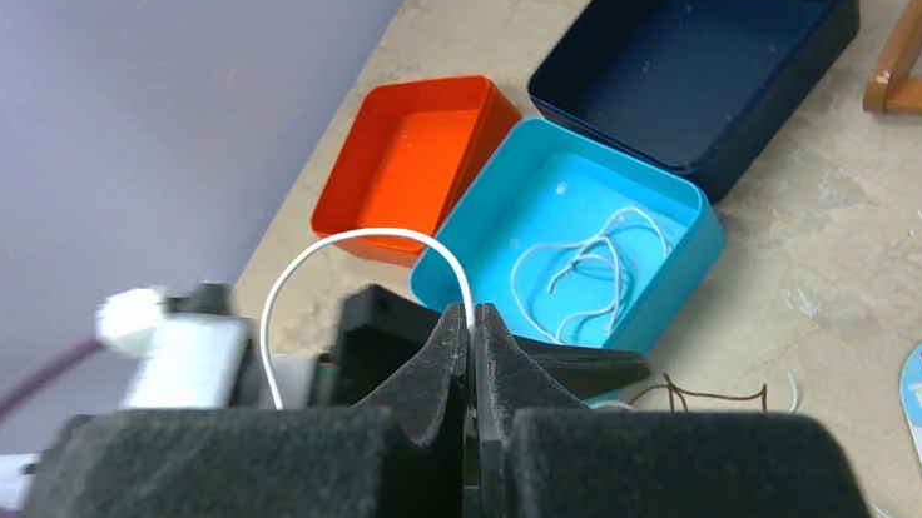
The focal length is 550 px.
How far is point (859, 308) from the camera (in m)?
0.322
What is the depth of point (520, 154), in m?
0.474
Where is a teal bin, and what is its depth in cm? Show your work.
Position in the image: (558, 180)
Opposite edges: (482, 170), (677, 312)
Apparent size = √((677 − 482)² + (312 − 170)²) = 241 px
Real size ≈ 19.5 cm
Distance from the camera = focal length × real size ÷ apparent size = 550 × 19.5 ÷ 241 = 44.5 cm
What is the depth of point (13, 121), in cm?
56.0
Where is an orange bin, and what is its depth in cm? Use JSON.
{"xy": [432, 124], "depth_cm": 61.4}
